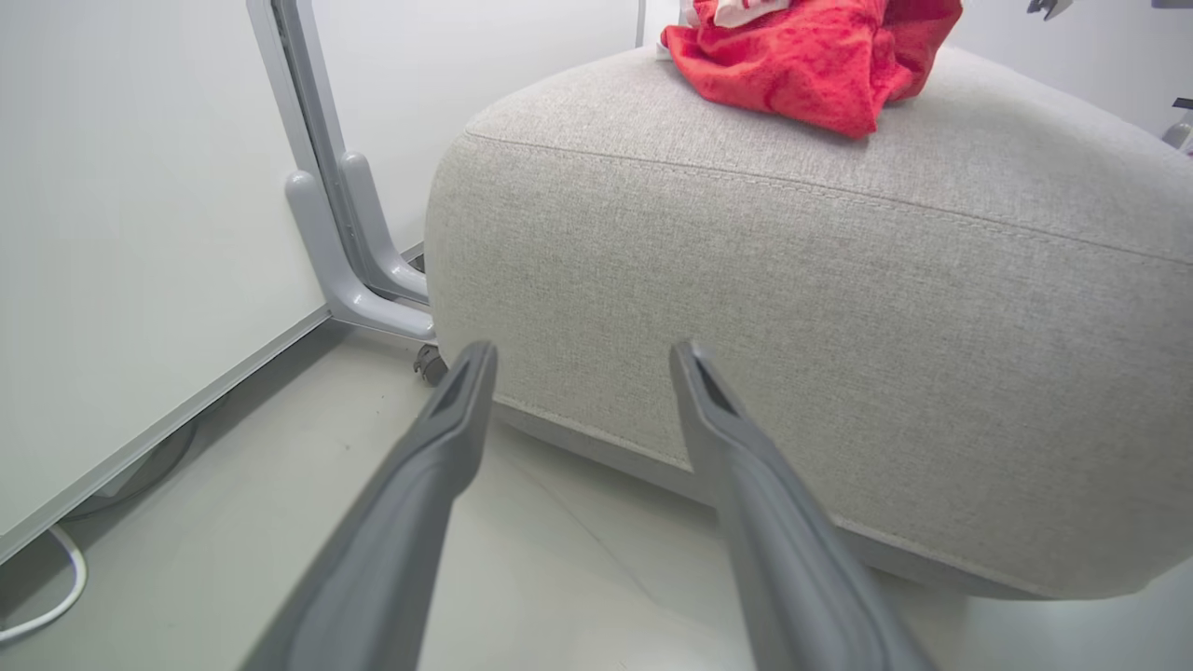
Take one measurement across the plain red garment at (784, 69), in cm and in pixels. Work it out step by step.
Real size: about 14.9 cm
Endpoints: (679, 69), (929, 69)
Size in pixels = 929 - 679 = 250 px
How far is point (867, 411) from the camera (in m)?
0.256
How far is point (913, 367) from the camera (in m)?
0.234
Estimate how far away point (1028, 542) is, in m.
0.254
